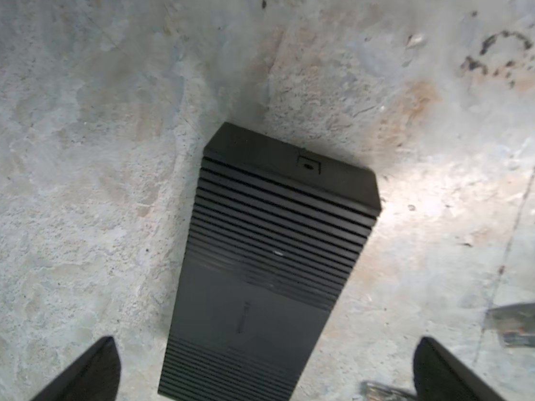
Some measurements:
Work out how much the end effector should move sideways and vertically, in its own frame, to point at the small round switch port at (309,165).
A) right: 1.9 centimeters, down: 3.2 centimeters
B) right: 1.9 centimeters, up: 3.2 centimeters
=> B) right: 1.9 centimeters, up: 3.2 centimeters
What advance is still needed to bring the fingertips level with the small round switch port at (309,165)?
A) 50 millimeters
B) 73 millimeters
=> A) 50 millimeters
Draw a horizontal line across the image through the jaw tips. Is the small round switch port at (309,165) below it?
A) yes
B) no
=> B) no
